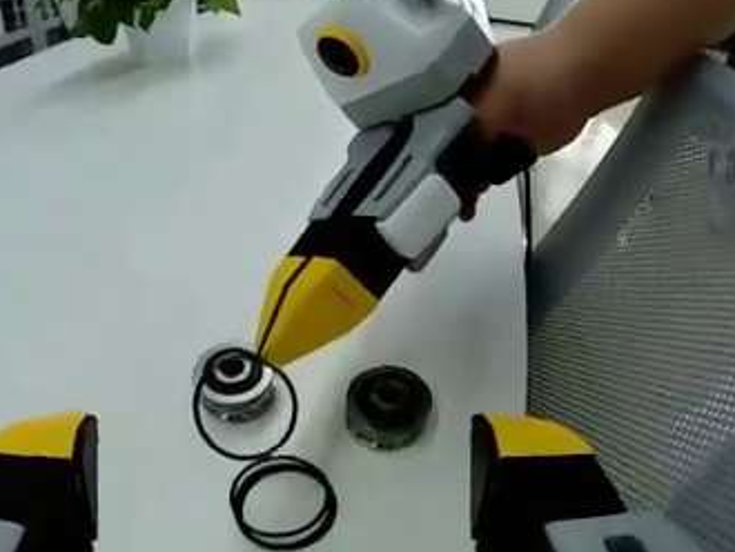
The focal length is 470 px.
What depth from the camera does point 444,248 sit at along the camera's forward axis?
1.147 ft

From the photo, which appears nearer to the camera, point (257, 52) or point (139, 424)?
point (139, 424)

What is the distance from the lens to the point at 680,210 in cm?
22.8

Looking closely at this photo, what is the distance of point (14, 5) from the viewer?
1.771m

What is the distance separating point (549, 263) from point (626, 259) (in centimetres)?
7.3

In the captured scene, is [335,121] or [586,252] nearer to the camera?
[586,252]

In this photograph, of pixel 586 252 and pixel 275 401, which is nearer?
pixel 275 401

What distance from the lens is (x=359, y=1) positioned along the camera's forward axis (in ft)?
0.573

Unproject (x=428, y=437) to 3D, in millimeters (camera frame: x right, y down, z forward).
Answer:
(32, 83, 230)

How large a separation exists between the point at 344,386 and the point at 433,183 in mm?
126

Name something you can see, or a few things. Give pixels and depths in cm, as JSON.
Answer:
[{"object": "metal wheel", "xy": [237, 377], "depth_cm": 22.8}]

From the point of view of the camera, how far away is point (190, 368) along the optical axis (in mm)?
253

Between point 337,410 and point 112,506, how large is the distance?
12.4cm

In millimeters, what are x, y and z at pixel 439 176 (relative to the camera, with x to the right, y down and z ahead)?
(29, -38, 179)

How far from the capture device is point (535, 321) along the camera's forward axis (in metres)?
0.322

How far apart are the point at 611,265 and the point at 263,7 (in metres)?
1.349

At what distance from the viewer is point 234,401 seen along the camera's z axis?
0.219m

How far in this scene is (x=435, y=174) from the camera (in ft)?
0.587
